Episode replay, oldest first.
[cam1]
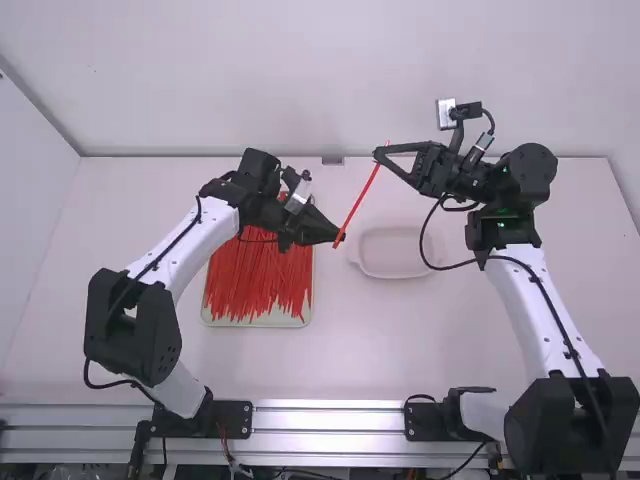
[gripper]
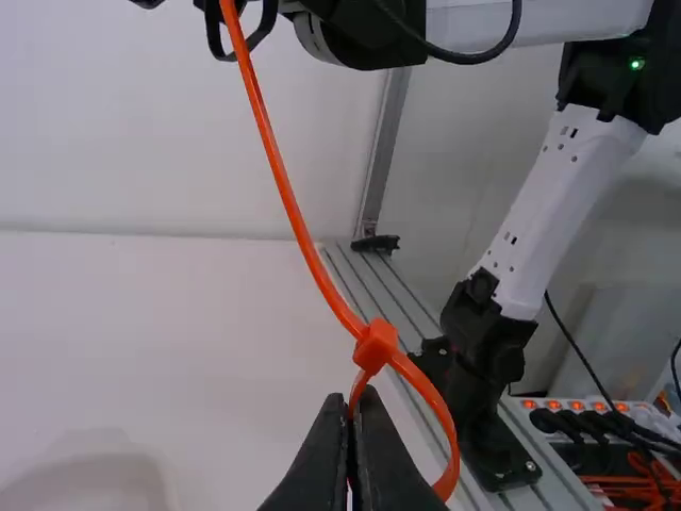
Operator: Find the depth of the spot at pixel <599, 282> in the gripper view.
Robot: 124.9cm from the camera.
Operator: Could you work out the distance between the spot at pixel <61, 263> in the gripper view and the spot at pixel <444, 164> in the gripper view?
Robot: Just about 77.2cm.
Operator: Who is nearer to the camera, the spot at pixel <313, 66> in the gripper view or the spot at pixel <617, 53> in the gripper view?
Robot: The spot at pixel <617, 53> in the gripper view is in front.
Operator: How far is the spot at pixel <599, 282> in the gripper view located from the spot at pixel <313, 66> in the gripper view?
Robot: 104.7cm or so.
